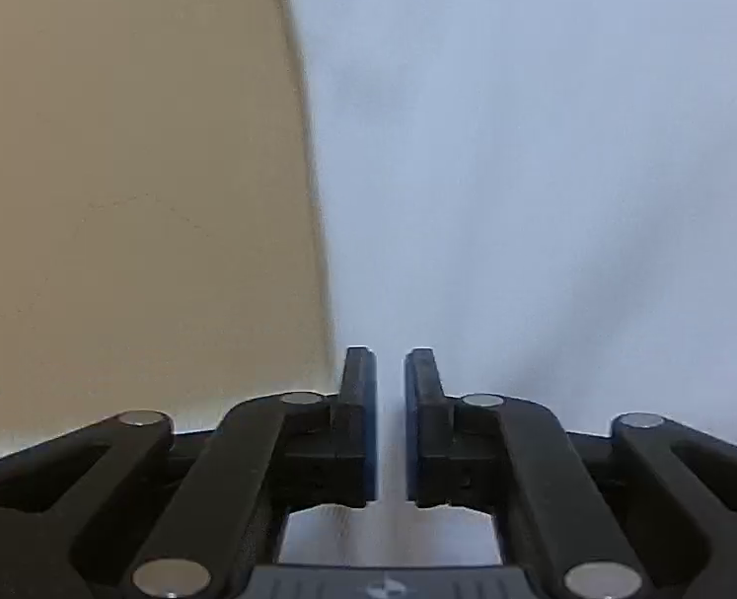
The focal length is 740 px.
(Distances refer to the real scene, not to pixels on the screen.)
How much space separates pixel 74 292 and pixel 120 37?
117 millimetres

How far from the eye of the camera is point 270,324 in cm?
26.1

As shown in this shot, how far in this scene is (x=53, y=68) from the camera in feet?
0.952

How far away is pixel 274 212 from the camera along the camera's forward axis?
0.273m

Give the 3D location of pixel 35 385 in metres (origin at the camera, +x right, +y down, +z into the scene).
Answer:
(-0.120, 0.034, 0.249)

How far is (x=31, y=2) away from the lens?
0.302m

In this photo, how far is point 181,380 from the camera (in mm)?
253

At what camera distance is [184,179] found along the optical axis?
277 millimetres

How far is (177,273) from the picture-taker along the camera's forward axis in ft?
0.868

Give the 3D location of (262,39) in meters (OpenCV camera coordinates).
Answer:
(-0.046, -0.109, 0.299)

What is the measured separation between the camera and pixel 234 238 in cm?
27.0

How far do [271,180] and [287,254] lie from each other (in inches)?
1.21

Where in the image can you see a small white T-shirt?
(661,80)
